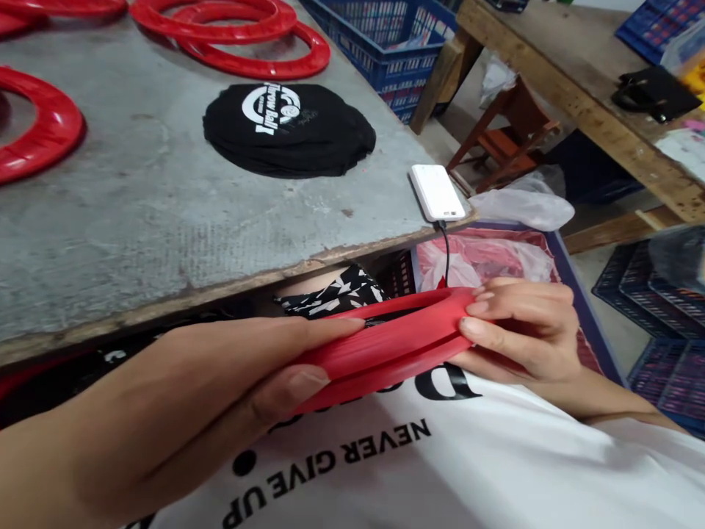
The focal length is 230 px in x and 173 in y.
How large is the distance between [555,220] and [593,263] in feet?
3.34

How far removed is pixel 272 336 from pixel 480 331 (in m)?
0.11

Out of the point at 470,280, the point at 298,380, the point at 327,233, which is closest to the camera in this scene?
the point at 298,380

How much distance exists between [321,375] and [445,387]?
116mm

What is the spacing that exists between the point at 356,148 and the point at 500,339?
1.432 feet

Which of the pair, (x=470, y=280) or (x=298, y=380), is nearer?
(x=298, y=380)

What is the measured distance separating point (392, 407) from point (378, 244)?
0.895 feet

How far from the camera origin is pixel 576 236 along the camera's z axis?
884mm

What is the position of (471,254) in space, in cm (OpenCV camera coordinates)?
(44.5, -4.9, 80.5)

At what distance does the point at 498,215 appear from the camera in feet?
2.49

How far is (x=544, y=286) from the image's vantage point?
133 mm

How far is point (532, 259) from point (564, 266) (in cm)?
10.3

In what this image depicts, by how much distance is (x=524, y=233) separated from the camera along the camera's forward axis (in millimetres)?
828

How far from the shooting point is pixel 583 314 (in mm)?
671

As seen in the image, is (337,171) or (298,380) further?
(337,171)

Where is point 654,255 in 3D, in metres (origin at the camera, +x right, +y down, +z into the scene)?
(1.508, -0.060, 0.951)

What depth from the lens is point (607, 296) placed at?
43.14 inches

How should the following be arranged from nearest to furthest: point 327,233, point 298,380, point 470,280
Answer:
point 298,380 → point 327,233 → point 470,280

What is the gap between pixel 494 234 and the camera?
821 mm

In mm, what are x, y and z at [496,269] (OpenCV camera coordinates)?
(560, 27, 829)

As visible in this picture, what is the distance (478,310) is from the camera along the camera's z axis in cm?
13.3

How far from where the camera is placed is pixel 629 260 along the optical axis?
110.5 centimetres
